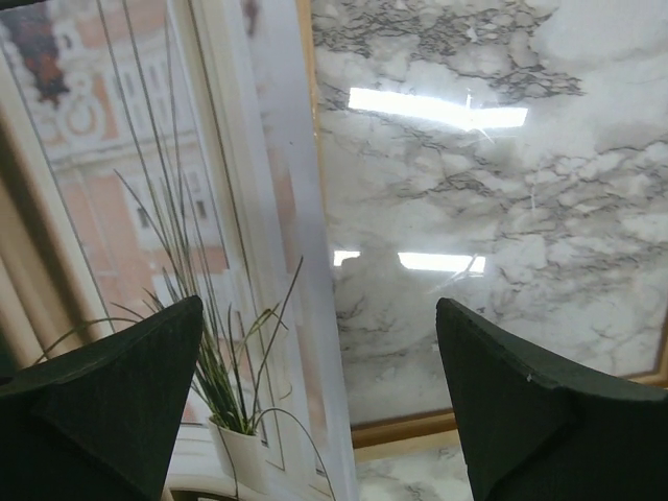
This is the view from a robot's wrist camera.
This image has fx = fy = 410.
**Depth to point 507,74, please. Use a full sentence.**
In camera coordinates, point 507,74 has a depth of 264 millimeters.

**Is point 94,22 in front of point 629,50, as seen from the camera? Yes or no?**
yes

**Camera distance of point 474,16? Use a full sentence.**
Point 474,16 lies at roughly 249 millimeters from the camera.

**I need the actual distance from point 218,221 to point 507,74, not the on-screen one. Use a full sentence.**
The distance separating point 218,221 and point 507,74 is roughly 209 millimeters.

**Determine whether point 146,470 is positioned at a distance of less than 52 millimeters from the camera. Yes or no?**
no

**Judging from the image, how far is point 94,22 from point 629,50? Use a full sentence.**
The real-world distance between point 94,22 and point 629,50 is approximately 331 millimeters.

**Tell me the distance from the viewpoint to point 218,221. Use a full sentence.**
From where the picture was taken, point 218,221 is about 257 millimeters away.

**distance camera point 171,272
Use a full sentence.**
The range from the camera to point 171,272 is 264 millimeters.

